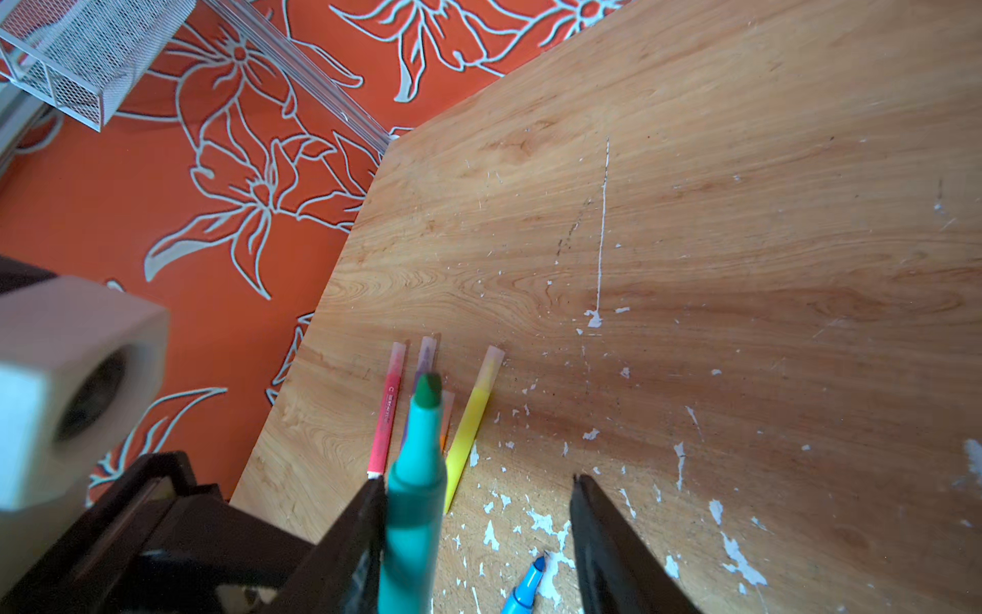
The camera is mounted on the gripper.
| the yellow pen at (465, 436) horizontal side vs hand | left |
| L/R of the pink pen at (386, 412) w.r.t. gripper | left |
| jaw tips to the yellow pen at (465, 436) forward along the gripper's axis | 0.146 m |
| up-down alignment to the blue pen at (523, 593), tool frame | down: 0.151 m |
| end effector lateral offset to the blue pen at (523, 593) | right: 0.025 m |
